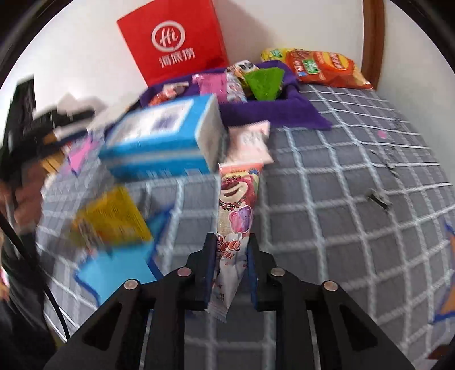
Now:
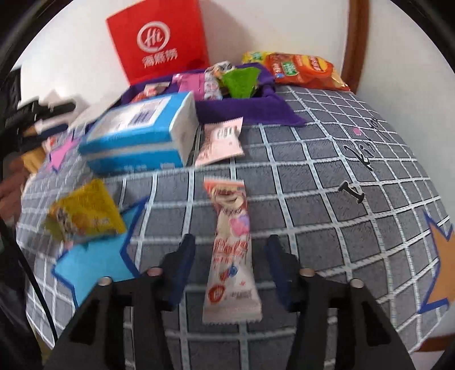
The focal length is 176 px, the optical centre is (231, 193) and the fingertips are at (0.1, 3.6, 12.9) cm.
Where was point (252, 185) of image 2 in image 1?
[281, 193]
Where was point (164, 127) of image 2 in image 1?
[189, 134]
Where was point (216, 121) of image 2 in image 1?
[240, 124]
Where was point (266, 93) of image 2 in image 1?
[291, 94]
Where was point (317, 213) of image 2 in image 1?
[345, 223]
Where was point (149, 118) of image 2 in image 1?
[173, 125]
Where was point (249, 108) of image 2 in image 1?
[275, 111]
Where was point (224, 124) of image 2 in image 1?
[249, 128]
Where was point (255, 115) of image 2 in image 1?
[281, 118]
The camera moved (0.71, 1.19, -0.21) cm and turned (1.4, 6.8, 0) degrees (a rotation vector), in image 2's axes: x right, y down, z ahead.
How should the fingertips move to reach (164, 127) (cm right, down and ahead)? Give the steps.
Match in image 1: (189, 134)
Lens distortion: too large to triangulate
Depth by eye ≈ 14.5 cm
Right of the camera ≈ -6.1 cm
Down from the camera ≈ -6.0 cm
From the fingertips = (right, down, depth) - fingertips = (-6.1, -6.0, 14.5) - (0.1, 3.6, 12.9) = (-6.2, -9.6, 1.6) cm
If I closed now, would that point be between the fingertips? no
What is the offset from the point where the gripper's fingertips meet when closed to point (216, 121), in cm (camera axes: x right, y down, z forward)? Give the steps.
Match in image 1: (240, 124)
Lens distortion: small
Corrected for the turn = (240, 124) rotated by (-1.4, -6.8, 0) degrees = (219, 129)
Shift in y = 129 - 121 = 8 px, too small to triangulate
Depth by eye ≈ 23.0 cm
Right of the camera ≈ -2.0 cm
Down from the camera ≈ -10.0 cm
From the fingertips = (right, down, depth) - fingertips = (-2.0, -10.0, 23.0) - (0.1, 3.6, 12.9) = (-2.1, -13.6, 10.1) cm
If I closed now, would that point be between the fingertips? no
